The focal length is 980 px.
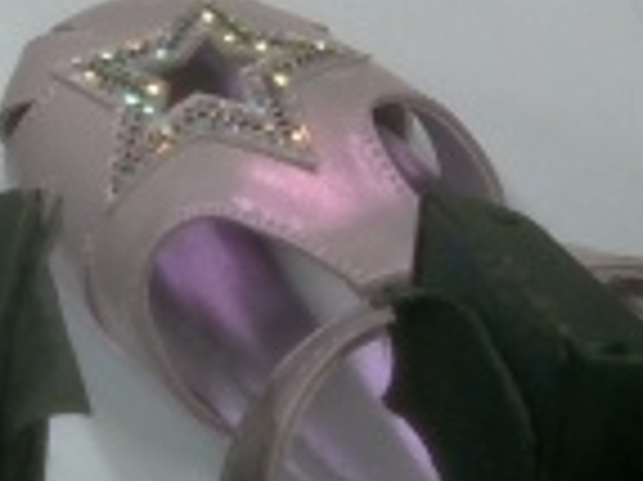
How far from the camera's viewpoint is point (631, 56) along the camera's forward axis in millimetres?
220

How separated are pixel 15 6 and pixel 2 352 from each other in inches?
6.81

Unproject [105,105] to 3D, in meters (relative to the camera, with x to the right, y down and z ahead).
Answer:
(-0.036, -0.022, 0.157)

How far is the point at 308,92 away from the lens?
157 millimetres

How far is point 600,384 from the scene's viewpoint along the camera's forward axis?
0.08 metres

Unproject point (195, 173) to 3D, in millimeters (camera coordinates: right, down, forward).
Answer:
(-19, -10, 146)

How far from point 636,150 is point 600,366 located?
0.14m

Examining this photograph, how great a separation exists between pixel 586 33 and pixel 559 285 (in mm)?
150

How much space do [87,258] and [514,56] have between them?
0.12 m

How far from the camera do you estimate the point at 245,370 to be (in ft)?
0.45

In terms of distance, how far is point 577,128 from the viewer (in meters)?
0.21

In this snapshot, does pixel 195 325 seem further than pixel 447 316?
Yes

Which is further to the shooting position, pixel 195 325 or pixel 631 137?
pixel 631 137

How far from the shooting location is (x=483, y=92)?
0.21 metres

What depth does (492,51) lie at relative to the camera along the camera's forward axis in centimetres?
22.0

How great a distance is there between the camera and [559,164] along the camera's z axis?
0.20 meters

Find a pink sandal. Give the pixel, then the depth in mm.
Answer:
(245, 177), 146 mm
